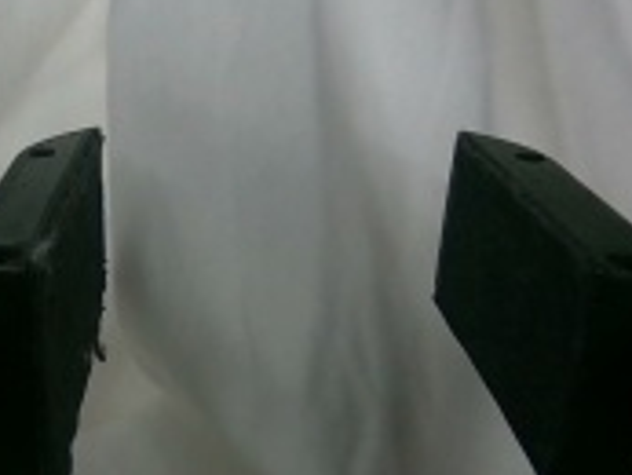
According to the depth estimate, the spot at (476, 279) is 9.7 cm from the camera.
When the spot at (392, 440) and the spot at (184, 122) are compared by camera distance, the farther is the spot at (184, 122).
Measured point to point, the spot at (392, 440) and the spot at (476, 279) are 6.0 cm apart.
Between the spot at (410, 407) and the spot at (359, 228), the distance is 3.9 cm.
